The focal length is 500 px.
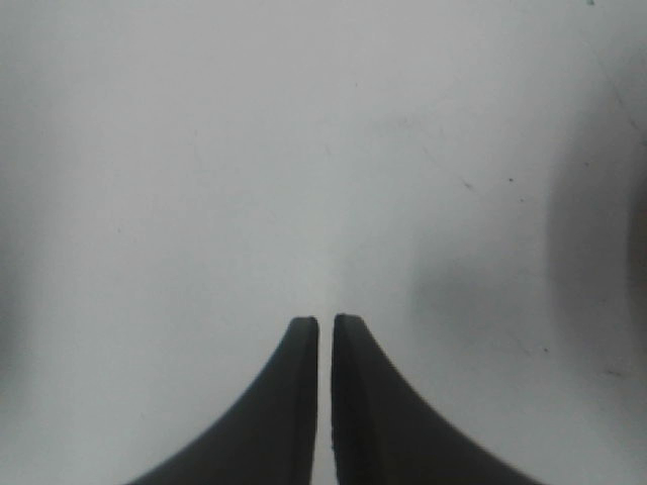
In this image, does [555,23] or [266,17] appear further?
[266,17]

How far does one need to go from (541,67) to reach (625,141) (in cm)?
4.0

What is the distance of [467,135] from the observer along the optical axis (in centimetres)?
19.3

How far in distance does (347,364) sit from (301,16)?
164 mm

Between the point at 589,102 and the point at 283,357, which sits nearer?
the point at 283,357

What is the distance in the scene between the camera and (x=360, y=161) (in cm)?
20.4

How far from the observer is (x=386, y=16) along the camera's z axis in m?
0.203

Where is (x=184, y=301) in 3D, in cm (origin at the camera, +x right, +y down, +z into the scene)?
(-6.1, 3.4, 22.1)

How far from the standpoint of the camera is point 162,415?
22.2cm

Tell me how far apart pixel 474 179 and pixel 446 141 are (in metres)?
0.018

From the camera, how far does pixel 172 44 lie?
228 mm

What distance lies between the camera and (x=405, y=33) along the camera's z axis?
201mm

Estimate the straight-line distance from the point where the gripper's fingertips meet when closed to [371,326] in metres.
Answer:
0.083

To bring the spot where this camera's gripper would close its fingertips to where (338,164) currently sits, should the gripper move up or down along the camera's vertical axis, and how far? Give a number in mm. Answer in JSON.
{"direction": "up", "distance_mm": 55}

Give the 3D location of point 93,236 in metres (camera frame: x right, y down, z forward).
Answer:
(-0.106, 0.006, 0.234)

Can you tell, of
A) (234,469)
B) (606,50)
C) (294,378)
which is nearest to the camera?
(234,469)

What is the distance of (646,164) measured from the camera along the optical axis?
7.00 inches

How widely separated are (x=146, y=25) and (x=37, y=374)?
0.555ft

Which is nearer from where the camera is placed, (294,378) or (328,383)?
(294,378)

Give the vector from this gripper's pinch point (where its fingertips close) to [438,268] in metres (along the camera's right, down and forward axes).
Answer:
(0.044, -0.014, 0.074)

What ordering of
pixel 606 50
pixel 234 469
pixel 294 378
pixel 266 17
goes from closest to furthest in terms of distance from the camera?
pixel 234 469 < pixel 294 378 < pixel 606 50 < pixel 266 17

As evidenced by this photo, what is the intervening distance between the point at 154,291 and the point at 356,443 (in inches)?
6.60

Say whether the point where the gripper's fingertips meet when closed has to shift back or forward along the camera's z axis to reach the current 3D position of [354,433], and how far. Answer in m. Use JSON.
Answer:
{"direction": "back", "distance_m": 0.039}

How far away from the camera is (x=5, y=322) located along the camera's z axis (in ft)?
0.802

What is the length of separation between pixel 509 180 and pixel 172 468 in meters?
0.161

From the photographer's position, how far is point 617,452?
17.8cm

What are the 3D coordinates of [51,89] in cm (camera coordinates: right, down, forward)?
(-13.0, -6.4, 24.3)
